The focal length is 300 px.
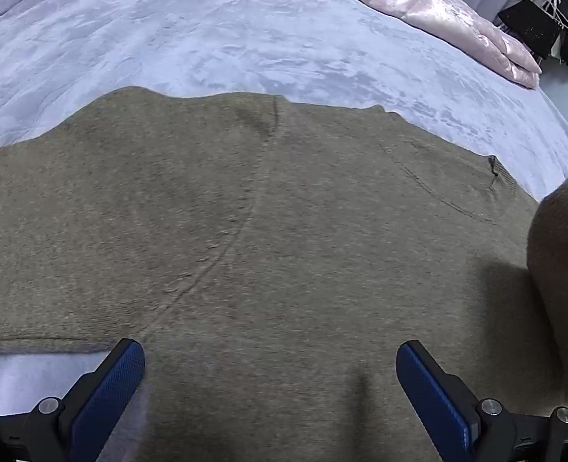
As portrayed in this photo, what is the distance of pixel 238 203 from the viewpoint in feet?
0.513

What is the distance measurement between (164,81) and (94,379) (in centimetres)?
21.0

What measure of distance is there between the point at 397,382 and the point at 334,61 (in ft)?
0.935

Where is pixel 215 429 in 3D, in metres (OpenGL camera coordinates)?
(-0.028, -0.081, -0.103)

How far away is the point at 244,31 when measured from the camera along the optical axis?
26.6 cm

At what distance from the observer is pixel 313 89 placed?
239mm

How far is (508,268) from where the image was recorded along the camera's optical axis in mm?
197

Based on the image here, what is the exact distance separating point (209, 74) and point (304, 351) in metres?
0.213

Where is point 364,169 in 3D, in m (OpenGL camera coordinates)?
(0.054, 0.042, -0.198)

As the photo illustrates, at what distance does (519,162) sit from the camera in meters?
0.293

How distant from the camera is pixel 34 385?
8.8 cm

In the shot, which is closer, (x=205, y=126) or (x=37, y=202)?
(x=37, y=202)

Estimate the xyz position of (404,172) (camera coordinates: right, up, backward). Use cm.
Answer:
(8.9, 4.4, -20.9)

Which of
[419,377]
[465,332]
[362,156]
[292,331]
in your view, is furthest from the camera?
[362,156]

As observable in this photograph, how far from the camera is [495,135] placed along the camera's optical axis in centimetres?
30.0

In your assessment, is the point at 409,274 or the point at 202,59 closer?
the point at 409,274

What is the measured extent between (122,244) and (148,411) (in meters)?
0.077

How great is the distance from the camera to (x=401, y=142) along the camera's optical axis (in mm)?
227

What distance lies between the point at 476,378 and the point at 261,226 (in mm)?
161

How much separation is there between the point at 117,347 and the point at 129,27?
0.947 ft

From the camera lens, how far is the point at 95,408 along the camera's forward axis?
0.201 ft

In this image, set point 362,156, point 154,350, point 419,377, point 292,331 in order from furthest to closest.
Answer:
point 362,156
point 292,331
point 154,350
point 419,377

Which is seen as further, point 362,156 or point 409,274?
point 362,156
